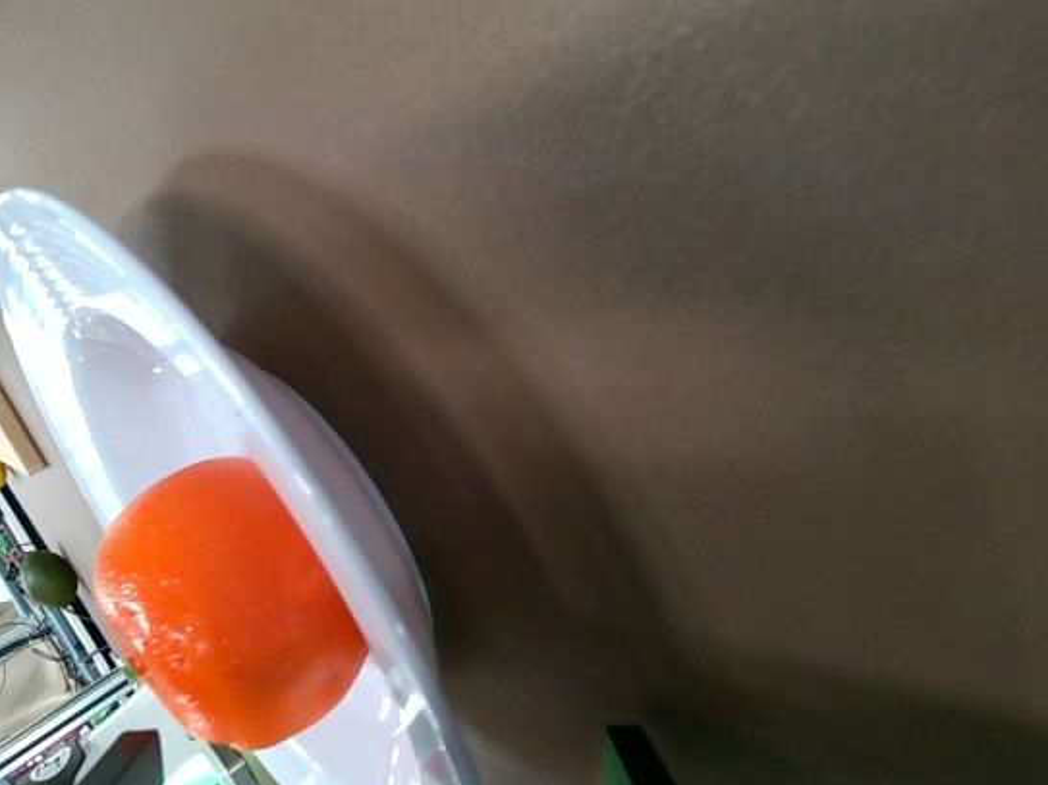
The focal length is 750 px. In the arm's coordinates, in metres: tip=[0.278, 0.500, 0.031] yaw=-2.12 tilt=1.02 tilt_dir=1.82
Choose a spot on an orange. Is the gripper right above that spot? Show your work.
Orange: at (228, 600)
Going straight down, the gripper lands at: (482, 658)
Offset right in the image ~ -0.041 m
Offset up in the image ~ 0.019 m
Image right, in the arm's axes = (cos(yaw), sin(yaw)) = (cos(-2.12), sin(-2.12)) = (-0.522, -0.853)
Image up, in the arm's axes = (-sin(yaw), cos(yaw)) = (0.853, -0.522)
Move = offset right * image right + offset up * image up = -0.041 * (-0.522, -0.853) + 0.019 * (0.853, -0.522) = (0.038, 0.025) m
New position = tip + move = (0.278, 0.500) + (0.038, 0.025) = (0.316, 0.525) m
Distance to move = sqrt(0.038**2 + 0.025**2) = 0.045 m
Lined up (within 0.02 m)? 0.045 >= 0.02, so no
